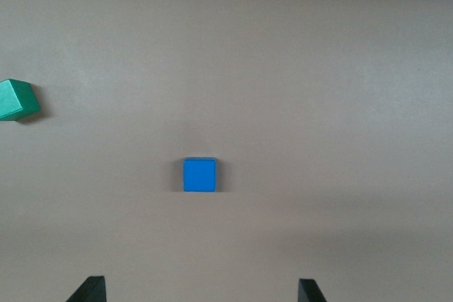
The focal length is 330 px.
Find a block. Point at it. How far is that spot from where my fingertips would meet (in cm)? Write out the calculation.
Where the fingertips would meet: at (205, 286), depth ≈ 16.4 cm
Block: at (9, 98), depth ≈ 48.5 cm
Forward = object depth - fingertip depth = 48.5 - 16.4 = 32.1 cm
Right of the fingertips ≈ -31.4 cm
Down from the fingertips ≈ -16.2 cm
Distance = √(forward² + right² + down²) = √(32.1² + (-31.4)² + (-16.2)²) = 47.7 cm
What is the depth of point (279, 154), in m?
0.554
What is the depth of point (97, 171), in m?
0.551
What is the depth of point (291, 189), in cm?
56.3
